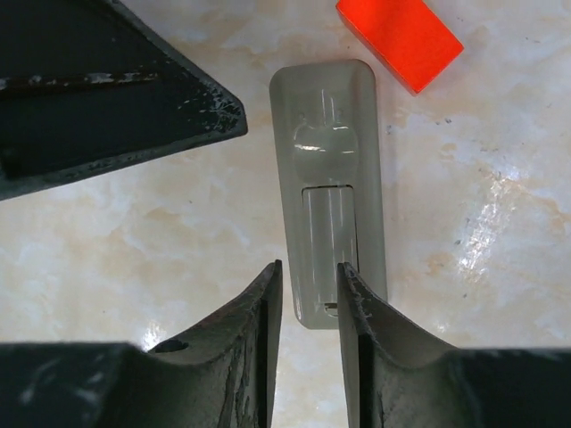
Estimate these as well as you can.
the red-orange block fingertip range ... 104 mm.
